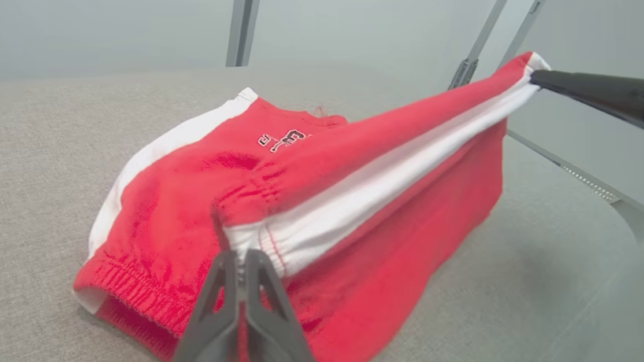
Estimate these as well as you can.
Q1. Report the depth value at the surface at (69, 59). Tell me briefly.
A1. The camera is 0.627 meters from the surface at (69, 59).

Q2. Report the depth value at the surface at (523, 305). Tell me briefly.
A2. The camera is 0.307 meters from the surface at (523, 305).

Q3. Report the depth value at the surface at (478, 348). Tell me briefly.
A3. The camera is 0.258 meters from the surface at (478, 348).

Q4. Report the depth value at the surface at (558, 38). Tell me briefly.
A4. The camera is 1.354 meters from the surface at (558, 38).

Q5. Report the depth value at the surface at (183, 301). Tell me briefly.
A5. The camera is 0.170 meters from the surface at (183, 301).

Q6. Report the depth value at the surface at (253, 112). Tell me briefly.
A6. The camera is 0.371 meters from the surface at (253, 112).

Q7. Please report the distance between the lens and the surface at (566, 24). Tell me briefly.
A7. The depth is 1.335 meters.

